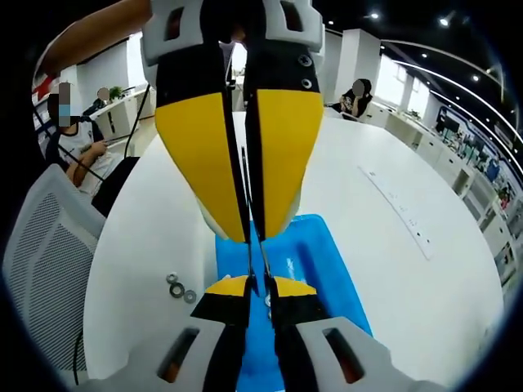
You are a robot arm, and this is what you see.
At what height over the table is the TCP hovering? ~6.6 cm
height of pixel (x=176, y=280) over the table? ~0.0 cm
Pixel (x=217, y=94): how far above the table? ~18.9 cm
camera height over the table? ~19.7 cm
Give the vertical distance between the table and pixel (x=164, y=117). ~18.5 cm
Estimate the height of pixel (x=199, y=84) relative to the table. ~19.2 cm
